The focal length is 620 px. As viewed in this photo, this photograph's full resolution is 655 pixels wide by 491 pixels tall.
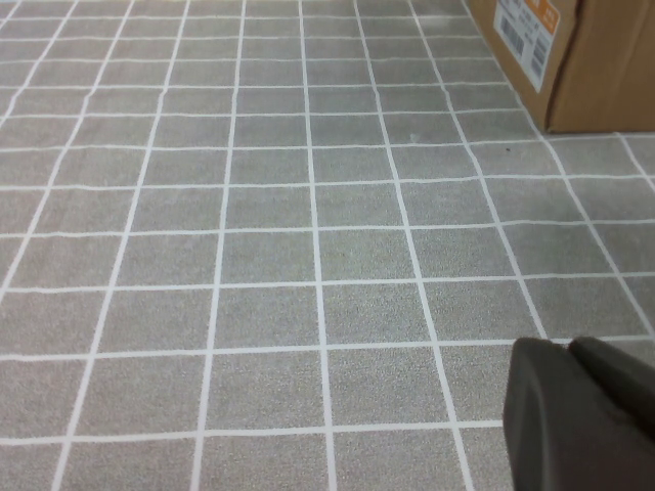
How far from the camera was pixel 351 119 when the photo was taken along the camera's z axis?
16.42 inches

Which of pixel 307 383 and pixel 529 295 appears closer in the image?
pixel 307 383

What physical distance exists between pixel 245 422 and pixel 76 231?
0.153m

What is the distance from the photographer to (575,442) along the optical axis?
78 mm

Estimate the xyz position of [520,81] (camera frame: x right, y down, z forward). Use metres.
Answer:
(0.137, -0.124, 0.435)

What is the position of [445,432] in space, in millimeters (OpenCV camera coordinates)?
(48, 67, 243)

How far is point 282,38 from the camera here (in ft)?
1.671

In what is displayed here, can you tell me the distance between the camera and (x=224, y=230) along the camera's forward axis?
0.332m

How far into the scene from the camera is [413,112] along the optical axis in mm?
424

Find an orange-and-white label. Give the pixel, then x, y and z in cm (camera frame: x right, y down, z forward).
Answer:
[527, 35], at (13.6, -15.0, 41.8)

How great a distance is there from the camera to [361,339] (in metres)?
0.277

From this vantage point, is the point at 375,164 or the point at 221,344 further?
the point at 375,164

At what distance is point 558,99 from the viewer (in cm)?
38.4

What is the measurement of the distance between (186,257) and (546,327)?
0.177 meters

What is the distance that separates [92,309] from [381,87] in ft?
0.865

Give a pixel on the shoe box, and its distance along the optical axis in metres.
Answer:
[594, 61], 0.362 metres

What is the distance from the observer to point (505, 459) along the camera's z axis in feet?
0.768

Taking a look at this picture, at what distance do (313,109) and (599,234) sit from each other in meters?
0.201

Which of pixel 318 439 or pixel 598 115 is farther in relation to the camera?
pixel 598 115
